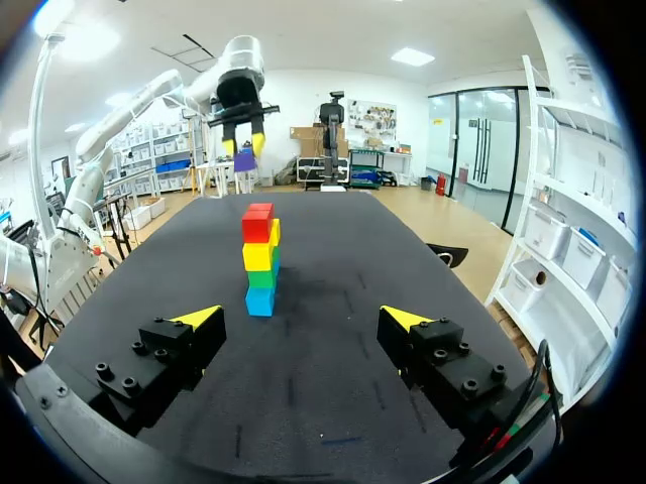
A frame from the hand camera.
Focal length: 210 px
<question>How wide must the gripper open to fit around the blue cube at (258,297)?
A) 1.3 in
B) 0.2 in
C) 0.7 in
D) 0.4 in</question>
<answer>A</answer>
<question>Let's figure out how wide the yellow cube at (256,254) is.
A) 0.6 in
B) 6.0 in
C) 1.3 in
D) 2.8 in</question>
<answer>C</answer>
<question>How long would a straight line from the red cube at (256,221) to the blue cube at (258,297) be?
A) 7.0 in
B) 3.7 in
C) 1.9 in</question>
<answer>B</answer>
